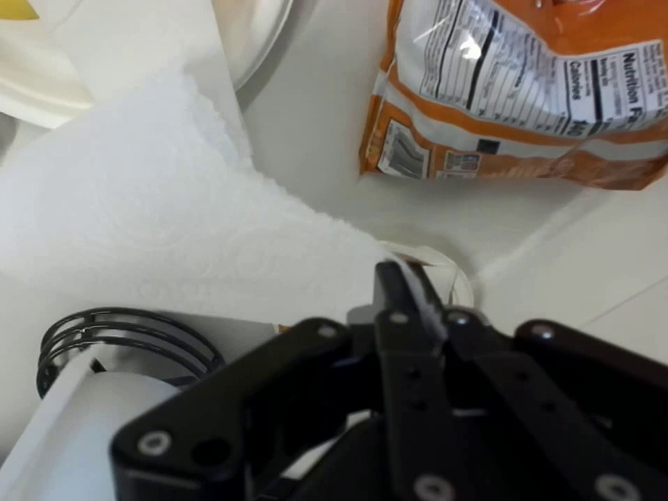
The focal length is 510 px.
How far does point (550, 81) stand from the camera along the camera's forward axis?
0.722 ft

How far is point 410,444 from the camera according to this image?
0.255ft

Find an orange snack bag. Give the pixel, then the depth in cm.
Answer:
[518, 124], 22.9 cm

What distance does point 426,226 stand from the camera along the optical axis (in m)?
0.35

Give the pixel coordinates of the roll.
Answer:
(110, 424)

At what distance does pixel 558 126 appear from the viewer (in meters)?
0.22

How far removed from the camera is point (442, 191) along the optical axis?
334 millimetres

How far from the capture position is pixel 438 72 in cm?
23.1

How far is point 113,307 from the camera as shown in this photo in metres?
0.41

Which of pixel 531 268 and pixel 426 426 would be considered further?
pixel 531 268

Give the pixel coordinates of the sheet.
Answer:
(155,216)

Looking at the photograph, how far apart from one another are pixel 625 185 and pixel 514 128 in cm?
8.6

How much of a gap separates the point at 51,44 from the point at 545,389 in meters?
0.29

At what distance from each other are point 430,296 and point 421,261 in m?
0.21

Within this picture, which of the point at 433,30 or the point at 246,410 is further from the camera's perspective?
the point at 433,30

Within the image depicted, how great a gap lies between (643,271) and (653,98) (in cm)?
21.1

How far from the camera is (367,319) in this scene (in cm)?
14.7

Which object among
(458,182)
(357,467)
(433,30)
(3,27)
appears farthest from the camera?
(458,182)

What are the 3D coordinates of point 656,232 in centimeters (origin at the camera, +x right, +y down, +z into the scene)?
(21.7, -1.2, 35.8)

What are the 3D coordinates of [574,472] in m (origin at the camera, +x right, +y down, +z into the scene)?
(0.034, 0.031, 0.074)
